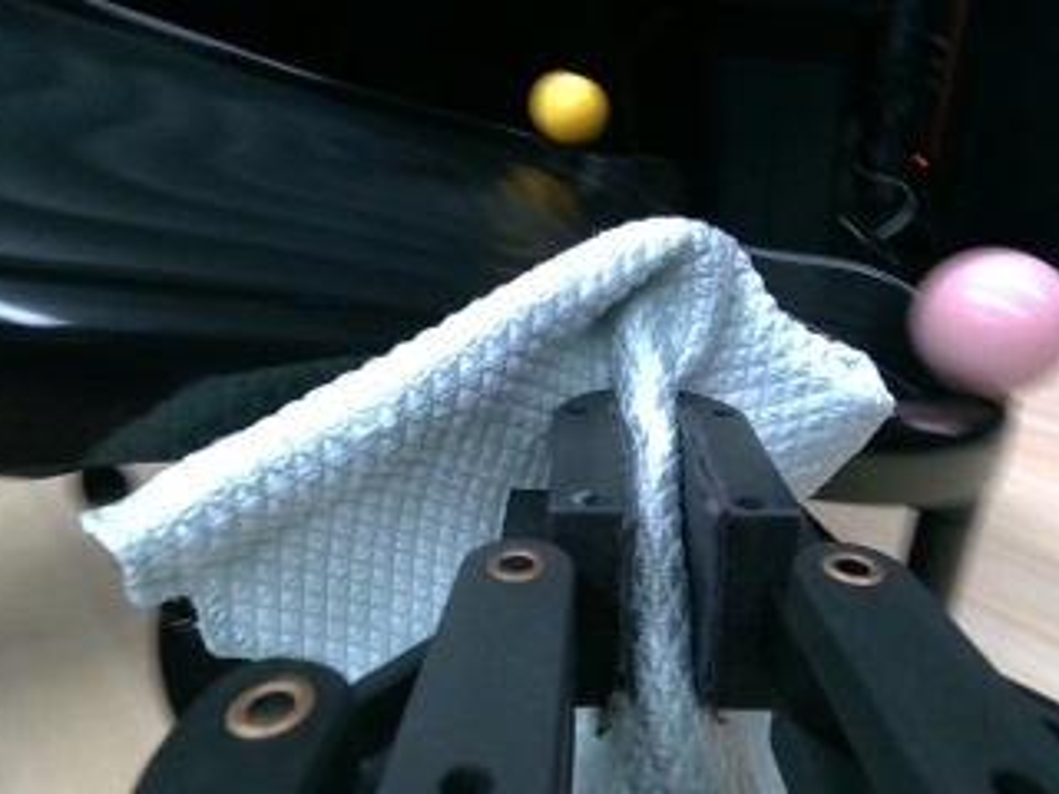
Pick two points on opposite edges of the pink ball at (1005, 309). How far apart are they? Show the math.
Actual size ≈ 3.8 cm
Opposite edges: (939, 376), (1049, 266)
Size in the image = √((1049 - 939)² + (376 - 266)²) = 156 px
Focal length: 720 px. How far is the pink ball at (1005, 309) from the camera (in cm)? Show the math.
Distance from the camera = focal length · actual size / size in the image = 720 · 3.8 / 156 = 17.5 cm
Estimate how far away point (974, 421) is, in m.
0.180
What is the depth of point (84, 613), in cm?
28.6
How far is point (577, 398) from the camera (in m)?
0.101
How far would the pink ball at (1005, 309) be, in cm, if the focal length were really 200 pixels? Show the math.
Distance from the camera = focal length · actual size / size in the image = 200 · 3.8 / 156 = 4.9 cm
